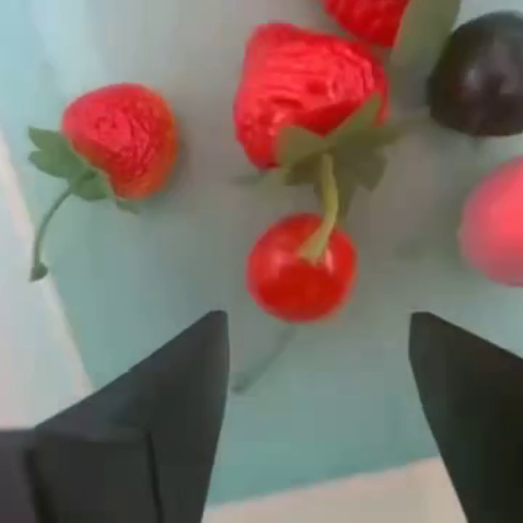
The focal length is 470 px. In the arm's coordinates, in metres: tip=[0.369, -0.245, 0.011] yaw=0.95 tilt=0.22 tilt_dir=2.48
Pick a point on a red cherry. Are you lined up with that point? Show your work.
Red cherry: pixel (301, 272)
Going straight down, the gripper lands at: (304, 318)
Gap right in the image: about -0.003 m
Gap up in the image: about 0.016 m
Image right, in the arm's axes = (cos(yaw), sin(yaw)) = (cos(0.95), sin(0.95)) = (0.582, 0.813)
Image up, in the arm's axes = (-sin(yaw), cos(yaw)) = (-0.813, 0.582)
Move = gap right * image right + gap up * image up = -0.003 * (0.582, 0.813) + 0.016 * (-0.813, 0.582) = (-0.015, 0.007) m
New position = tip + move = (0.369, -0.245) + (-0.015, 0.007) = (0.354, -0.238) m
Distance to move = sqrt((-0.015)^2 + 0.007^2) = 0.017 m
Lined up (within 0.02 m)? 0.017 < 0.02, so yes
